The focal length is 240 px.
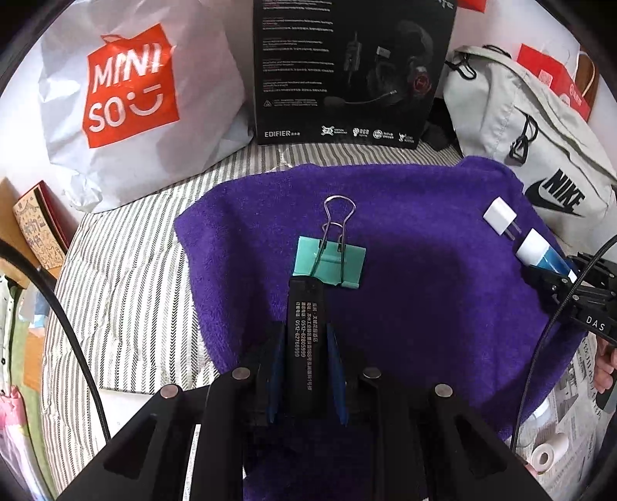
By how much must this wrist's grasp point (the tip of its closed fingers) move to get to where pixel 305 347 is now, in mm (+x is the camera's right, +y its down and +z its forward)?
(0, 4, -20)

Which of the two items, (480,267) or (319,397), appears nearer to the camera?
(319,397)

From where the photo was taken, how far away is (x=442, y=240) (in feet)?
0.57

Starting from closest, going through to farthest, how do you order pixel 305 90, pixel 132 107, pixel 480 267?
1. pixel 132 107
2. pixel 480 267
3. pixel 305 90

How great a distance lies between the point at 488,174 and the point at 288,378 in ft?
0.93

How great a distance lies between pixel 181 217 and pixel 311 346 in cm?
11.6

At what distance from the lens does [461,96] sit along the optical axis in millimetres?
205

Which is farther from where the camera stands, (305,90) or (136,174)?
(305,90)

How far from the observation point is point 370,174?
168 mm

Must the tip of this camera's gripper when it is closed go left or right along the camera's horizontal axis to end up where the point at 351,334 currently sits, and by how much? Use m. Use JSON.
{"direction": "right", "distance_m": 0.027}

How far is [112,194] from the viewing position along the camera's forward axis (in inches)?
6.67

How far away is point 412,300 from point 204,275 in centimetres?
12.8

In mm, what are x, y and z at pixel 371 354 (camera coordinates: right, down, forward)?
(38, 49, 125)

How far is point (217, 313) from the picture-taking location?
0.340ft

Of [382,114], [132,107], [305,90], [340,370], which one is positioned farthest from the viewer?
[382,114]

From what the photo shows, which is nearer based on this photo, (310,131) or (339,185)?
(339,185)

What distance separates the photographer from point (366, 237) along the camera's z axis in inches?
6.67

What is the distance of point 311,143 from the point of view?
25.1 centimetres

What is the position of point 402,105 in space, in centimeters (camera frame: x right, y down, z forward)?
(11.3, -18.9, 21.0)

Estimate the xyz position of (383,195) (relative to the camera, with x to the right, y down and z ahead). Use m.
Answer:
(0.064, -0.059, 0.179)

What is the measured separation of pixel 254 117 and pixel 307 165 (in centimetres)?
12.5

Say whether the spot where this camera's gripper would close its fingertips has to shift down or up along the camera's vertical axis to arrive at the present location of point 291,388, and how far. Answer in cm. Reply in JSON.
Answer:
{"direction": "down", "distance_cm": 2.0}

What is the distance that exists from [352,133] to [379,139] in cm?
3.7

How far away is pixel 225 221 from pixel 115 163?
128 mm

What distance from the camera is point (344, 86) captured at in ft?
0.63

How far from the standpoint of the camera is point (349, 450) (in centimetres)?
9.6

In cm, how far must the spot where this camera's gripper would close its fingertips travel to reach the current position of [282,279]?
3.5
